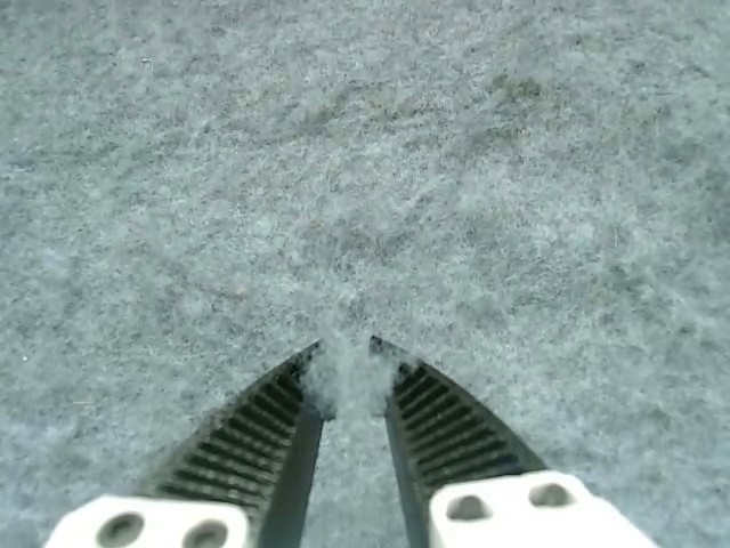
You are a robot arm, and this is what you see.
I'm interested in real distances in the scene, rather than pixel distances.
Measure the straight-line distance from pixel [533, 250] to pixel [161, 95]. Roughly is fine.
That's roughly 15 centimeters.
Measure the straight-line distance from pixel [87, 428] to pixel [379, 420]. Roughly is fine.
That's roughly 9 centimeters.
Measure the straight-line distance from pixel [23, 72] to pixel [39, 468]. Roughly is fine.
That's roughly 15 centimeters.
What's the distance from my viewpoint to pixel [161, 95]? Roughly is fine.
Somewhere near 20 centimeters.
What distance separates pixel [379, 420] from the camera? Roughly is fine.
Roughly 15 centimeters from the viewpoint.
